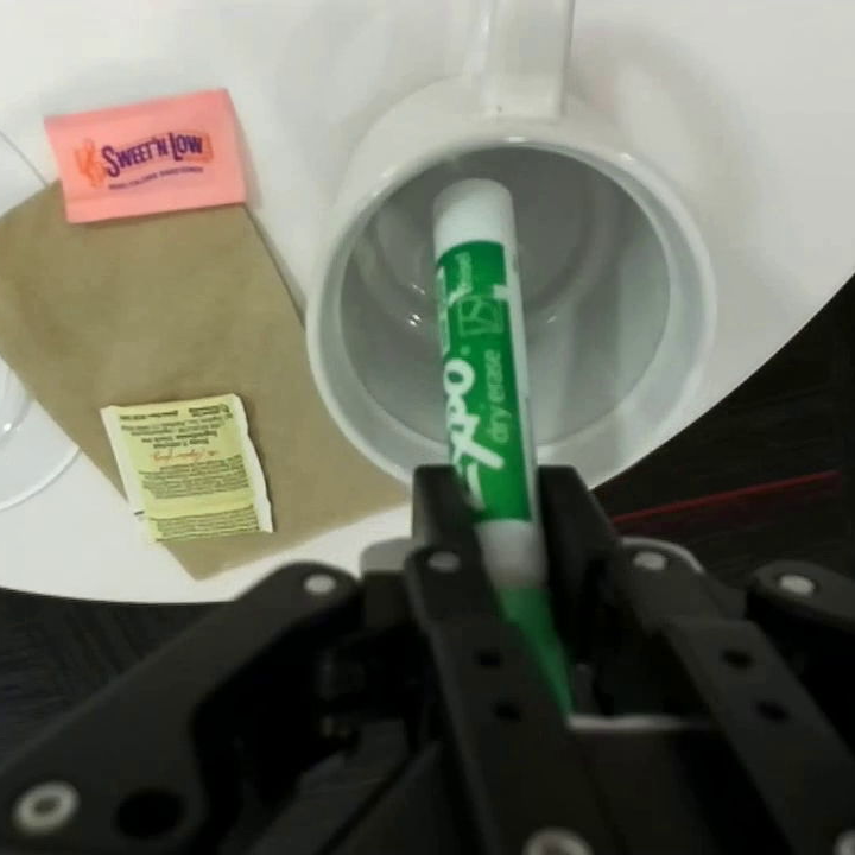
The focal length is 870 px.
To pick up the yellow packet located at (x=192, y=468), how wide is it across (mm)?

56mm.

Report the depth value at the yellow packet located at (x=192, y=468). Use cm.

34.1cm.

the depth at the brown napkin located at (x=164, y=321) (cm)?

31.2cm.

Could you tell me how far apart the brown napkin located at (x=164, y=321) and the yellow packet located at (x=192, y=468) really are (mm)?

62mm.

